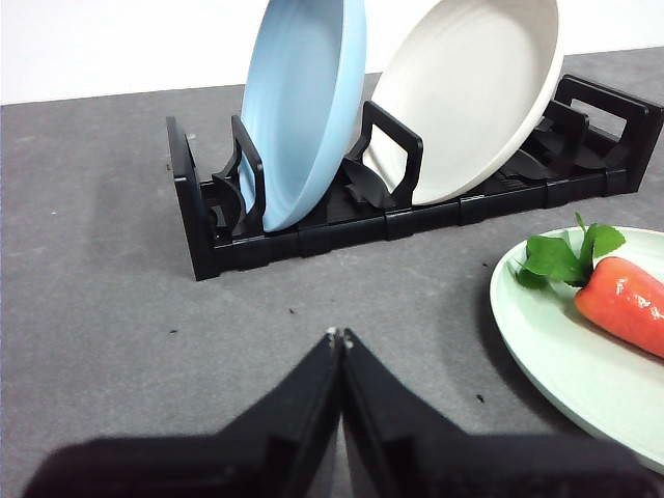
**Where along the depth axis is the plate seen at 560,354, counting from the camera?**
About 26.5 cm

**Where along the depth axis is the rack seen at 312,233, counting from the camera?**
About 34.1 cm

**Where along the depth axis is the carrot seen at 628,305, counting from the camera?**
About 26.0 cm

**Where along the depth axis is point 76,362, counting from the camera?**
About 26.4 cm

**Where along the depth axis is point 405,397, counting from the camera?**
About 9.1 cm

